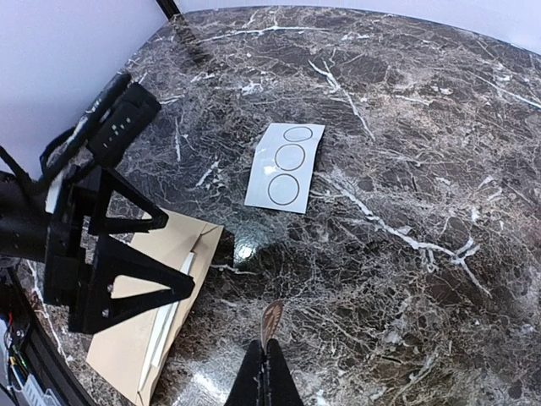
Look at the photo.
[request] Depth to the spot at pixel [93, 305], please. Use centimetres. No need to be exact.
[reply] 14 cm.
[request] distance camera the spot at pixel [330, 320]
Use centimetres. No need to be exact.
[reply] 23 cm.
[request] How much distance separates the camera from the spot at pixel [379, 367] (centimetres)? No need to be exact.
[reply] 20 cm.
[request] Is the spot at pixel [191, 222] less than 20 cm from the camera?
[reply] No.
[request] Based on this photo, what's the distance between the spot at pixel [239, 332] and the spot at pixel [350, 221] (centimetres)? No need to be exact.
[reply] 15 cm.
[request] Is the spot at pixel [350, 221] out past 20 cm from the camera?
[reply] Yes.
